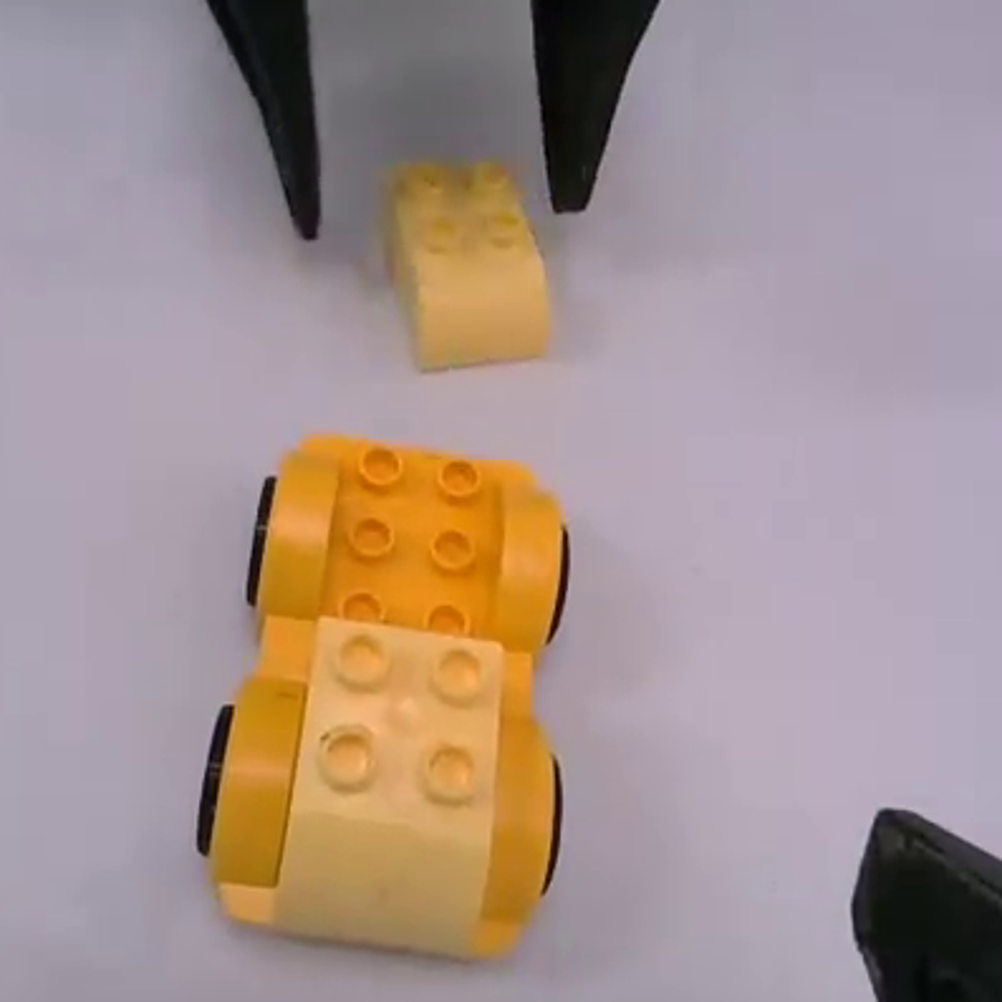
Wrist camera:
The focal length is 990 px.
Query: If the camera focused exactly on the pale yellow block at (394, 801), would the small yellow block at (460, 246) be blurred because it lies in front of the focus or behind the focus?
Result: Behind the focus.
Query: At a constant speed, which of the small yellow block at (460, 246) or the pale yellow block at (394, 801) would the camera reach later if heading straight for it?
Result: The small yellow block.
